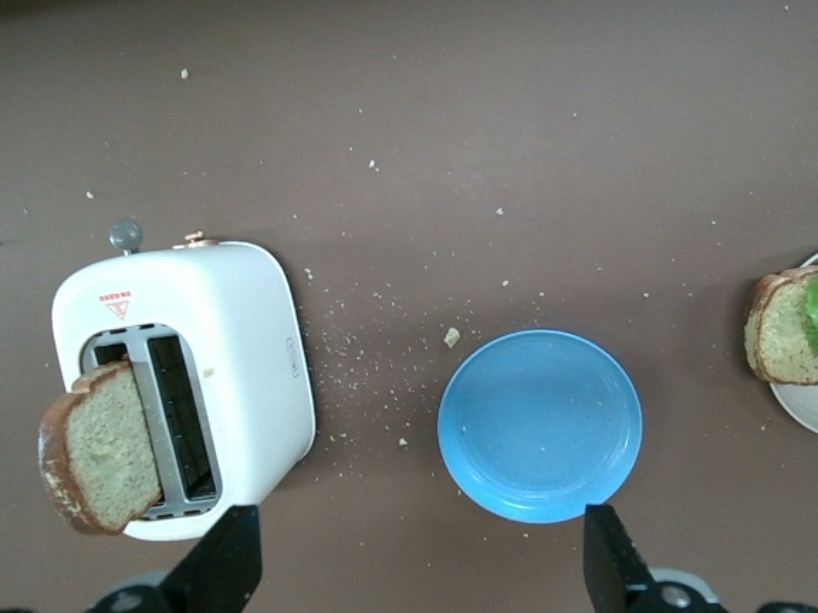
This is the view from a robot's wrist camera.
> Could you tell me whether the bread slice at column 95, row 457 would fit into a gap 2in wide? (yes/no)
No.
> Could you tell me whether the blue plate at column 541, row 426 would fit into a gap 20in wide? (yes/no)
Yes.
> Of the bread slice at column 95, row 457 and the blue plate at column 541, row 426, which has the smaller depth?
The bread slice.
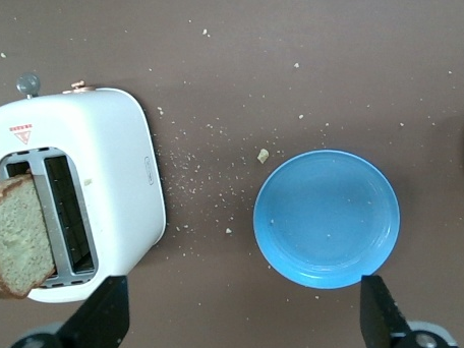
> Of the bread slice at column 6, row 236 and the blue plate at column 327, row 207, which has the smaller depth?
The bread slice.
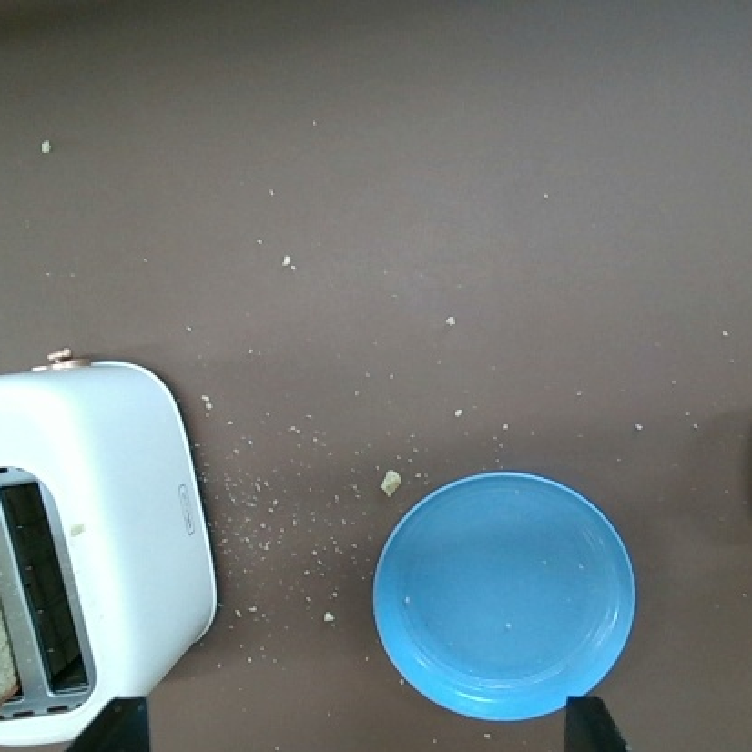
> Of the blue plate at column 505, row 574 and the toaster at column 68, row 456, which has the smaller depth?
The toaster.
